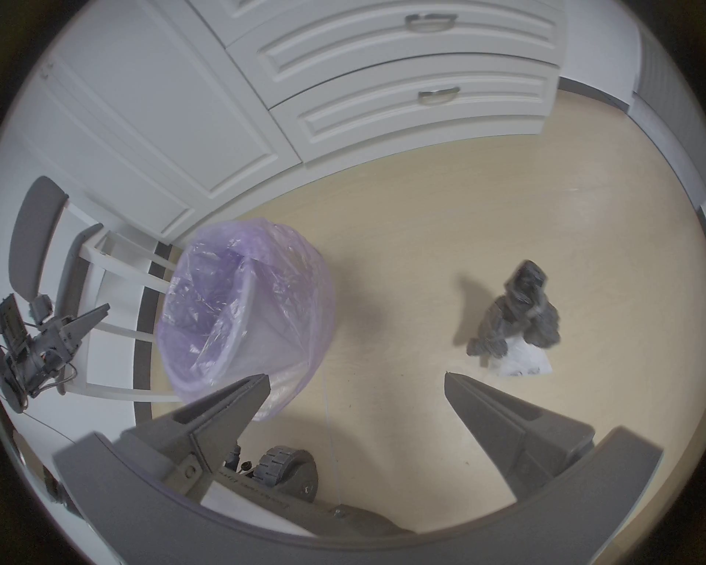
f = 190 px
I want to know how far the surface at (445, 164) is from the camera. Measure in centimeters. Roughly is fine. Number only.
43
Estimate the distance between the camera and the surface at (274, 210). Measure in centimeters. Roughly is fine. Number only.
59
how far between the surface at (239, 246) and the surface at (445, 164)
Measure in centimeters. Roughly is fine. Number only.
53
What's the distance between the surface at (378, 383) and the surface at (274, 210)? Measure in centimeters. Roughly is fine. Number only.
59
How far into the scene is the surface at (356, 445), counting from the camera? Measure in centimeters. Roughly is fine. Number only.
29
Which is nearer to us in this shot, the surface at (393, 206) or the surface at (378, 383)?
surface at (378, 383)
